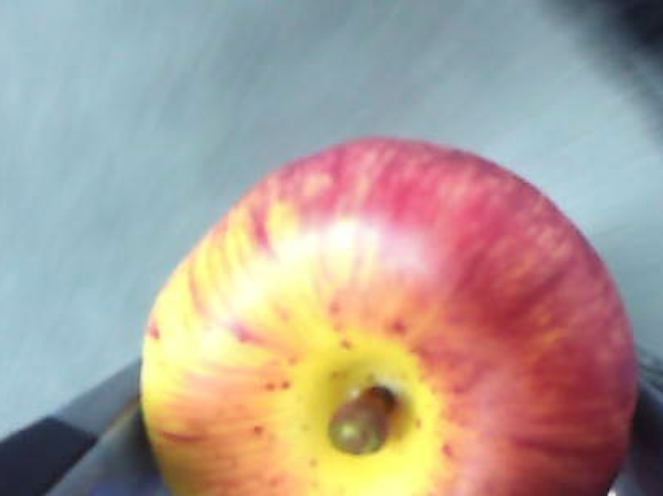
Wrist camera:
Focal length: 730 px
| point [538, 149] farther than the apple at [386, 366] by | 0.211 metres |
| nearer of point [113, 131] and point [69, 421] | point [69, 421] |
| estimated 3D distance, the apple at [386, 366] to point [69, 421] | 0.042 metres |
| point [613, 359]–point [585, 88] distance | 0.241 metres |
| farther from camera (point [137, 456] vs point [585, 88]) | point [585, 88] |
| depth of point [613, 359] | 0.088 metres |
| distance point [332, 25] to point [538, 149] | 0.104 metres |
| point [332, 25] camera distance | 0.318 metres |
